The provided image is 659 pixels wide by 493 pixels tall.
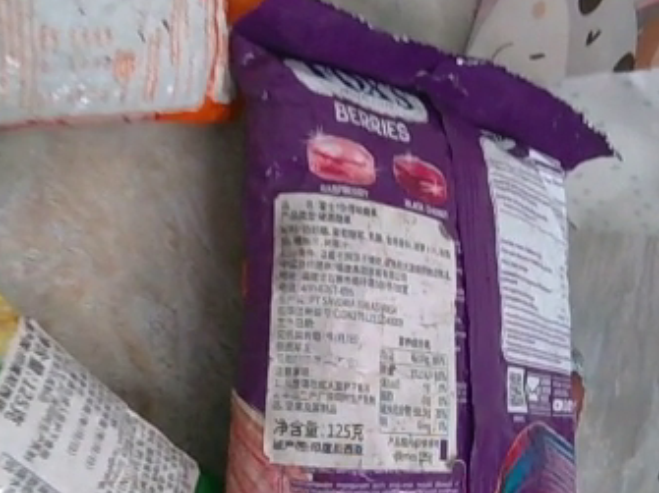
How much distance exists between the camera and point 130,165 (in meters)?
0.176

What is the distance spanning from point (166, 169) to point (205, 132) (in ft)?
0.050

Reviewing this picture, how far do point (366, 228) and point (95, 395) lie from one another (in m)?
0.072

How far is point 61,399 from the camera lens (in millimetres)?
133

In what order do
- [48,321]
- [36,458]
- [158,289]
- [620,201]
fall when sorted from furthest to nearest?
[620,201]
[158,289]
[48,321]
[36,458]

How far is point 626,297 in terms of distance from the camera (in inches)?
15.49

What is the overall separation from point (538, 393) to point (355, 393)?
0.071 meters

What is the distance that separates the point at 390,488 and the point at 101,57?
0.108 m

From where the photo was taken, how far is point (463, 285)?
0.632 ft

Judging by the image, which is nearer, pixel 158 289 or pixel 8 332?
pixel 8 332

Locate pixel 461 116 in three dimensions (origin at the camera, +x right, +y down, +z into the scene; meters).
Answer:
(0.035, -0.035, 0.220)

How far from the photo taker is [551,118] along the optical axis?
234mm

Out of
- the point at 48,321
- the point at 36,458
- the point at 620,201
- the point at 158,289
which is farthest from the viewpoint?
the point at 620,201

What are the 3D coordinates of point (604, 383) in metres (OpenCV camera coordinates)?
(0.131, 0.066, 0.381)

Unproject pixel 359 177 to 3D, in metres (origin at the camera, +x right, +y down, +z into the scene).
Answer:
(0.006, -0.015, 0.181)

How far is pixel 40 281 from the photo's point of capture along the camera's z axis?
159 mm

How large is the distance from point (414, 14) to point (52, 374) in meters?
0.171

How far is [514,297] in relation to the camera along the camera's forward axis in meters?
0.209

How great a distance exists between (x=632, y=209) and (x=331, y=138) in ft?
0.564

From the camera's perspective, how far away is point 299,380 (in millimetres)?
164

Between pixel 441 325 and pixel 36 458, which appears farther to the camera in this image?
pixel 441 325

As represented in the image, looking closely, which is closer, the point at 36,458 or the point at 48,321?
the point at 36,458

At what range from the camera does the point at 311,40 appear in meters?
0.184
